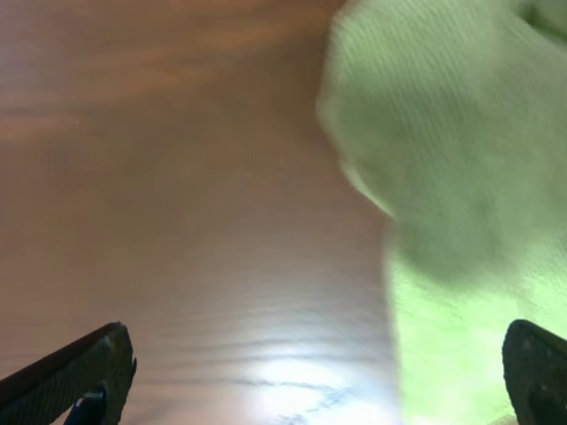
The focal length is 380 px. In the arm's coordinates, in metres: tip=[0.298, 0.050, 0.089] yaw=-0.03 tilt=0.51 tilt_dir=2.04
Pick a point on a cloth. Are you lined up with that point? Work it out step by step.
Cloth: pixel (508, 117)
Spot straight below the gripper: (364, 283)
Gap right in the picture ≈ 0.066 m
Gap up in the picture ≈ 0.079 m
Picture right, in the arm's axes = (cos(yaw), sin(yaw)) = (cos(-0.03), sin(-0.03)) = (1.000, -0.030)
Picture up, in the arm's axes = (-sin(yaw), cos(yaw)) = (0.030, 1.000)
Move = gap right * picture right + gap up * picture up = 0.066 * (1.000, -0.030) + 0.079 * (0.030, 1.000) = (0.068, 0.077) m
Goal = tip + move = (0.298, 0.050) + (0.068, 0.077) = (0.366, 0.127) m
Distance to move = sqrt(0.068^2 + 0.077^2) = 0.103 m
Lined up (within 0.02 m)? 0.103 >= 0.02, so no
